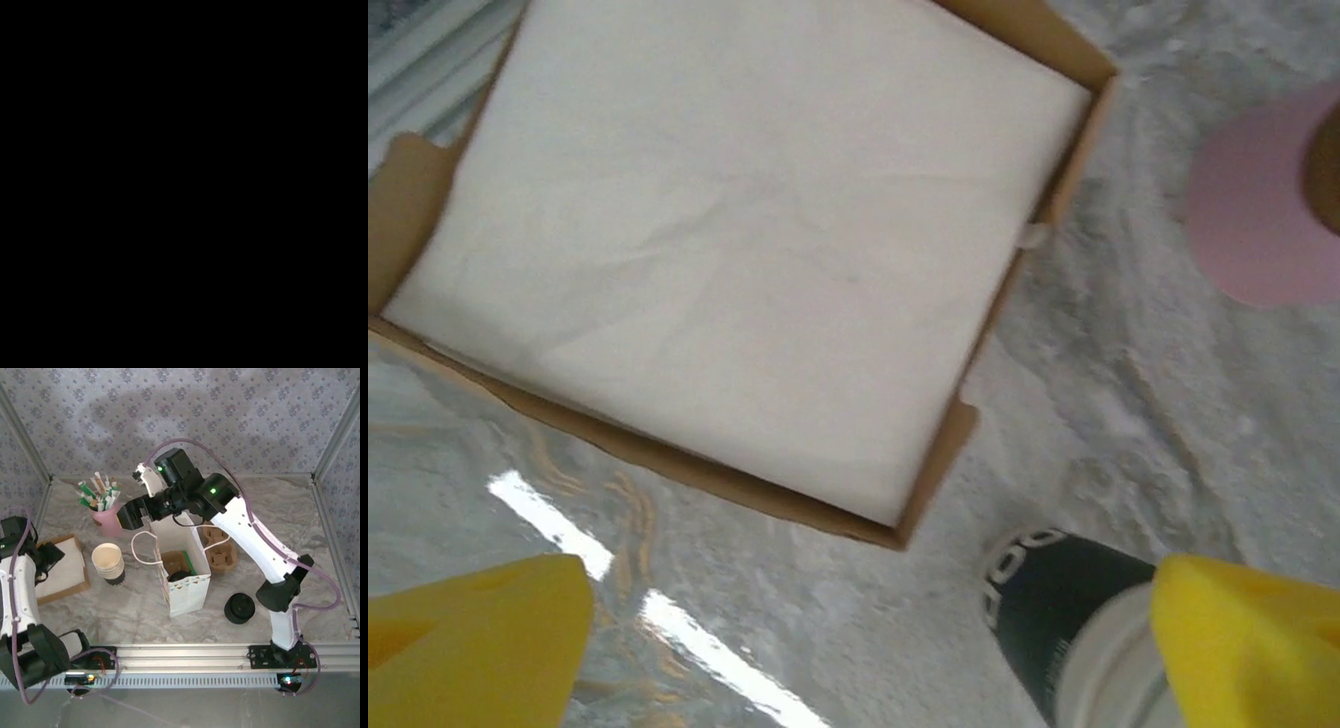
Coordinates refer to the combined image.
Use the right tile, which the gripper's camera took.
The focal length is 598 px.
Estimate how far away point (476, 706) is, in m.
0.069
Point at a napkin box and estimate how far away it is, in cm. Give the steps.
Location: (750, 228)
Endpoints: (493, 88), (1004, 301)
Span in the image = √((1004 − 493)² + (301 − 88)²) = 554 px
Physical span ≈ 21.1 cm
Depth = focal length × physical span ÷ span in the image = 598 × 21.1 ÷ 554 = 22.8 cm
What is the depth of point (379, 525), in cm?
23.4
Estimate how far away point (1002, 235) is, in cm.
25.2
